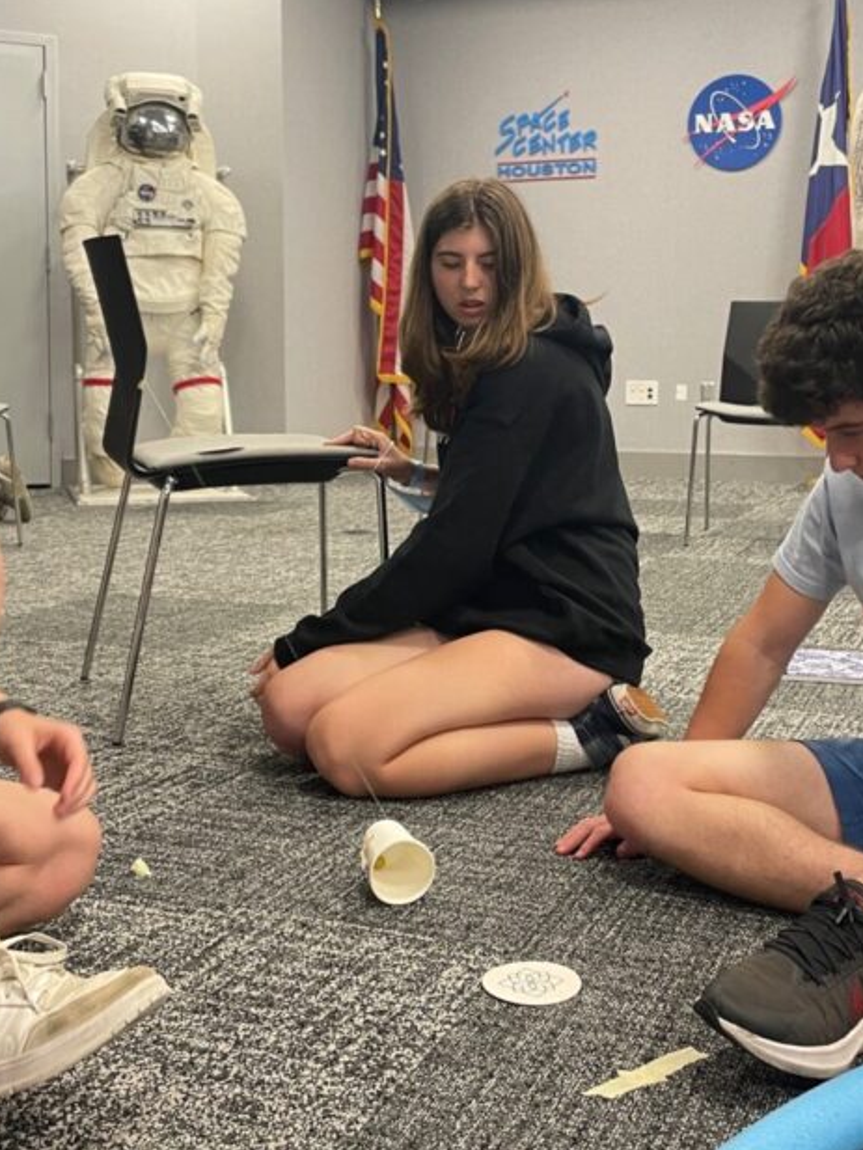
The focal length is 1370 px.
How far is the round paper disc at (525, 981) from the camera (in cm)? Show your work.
Endpoints: (480, 984), (582, 984)
True size: about 9.6 cm
Size in the image = 582 - 480 = 102 px
Depth = focal length * true size / size in the image = 1370 * 9.6 / 102 = 128.9 cm
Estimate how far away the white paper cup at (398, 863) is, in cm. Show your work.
Endpoints: (394, 819), (394, 907)
True size: about 9.6 cm
Size in the image = 907 - 819 = 88 px
Depth = focal length * true size / size in the image = 1370 * 9.6 / 88 = 149.5 cm
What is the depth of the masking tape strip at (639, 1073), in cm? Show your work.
Endpoints: (587, 1097), (705, 1053)
True size: about 10.2 cm
Size in the image = sqrt((705 - 587)^2 + (1097 - 1053)^2) = 126 px
Depth = focal length * true size / size in the image = 1370 * 10.2 / 126 = 110.9 cm
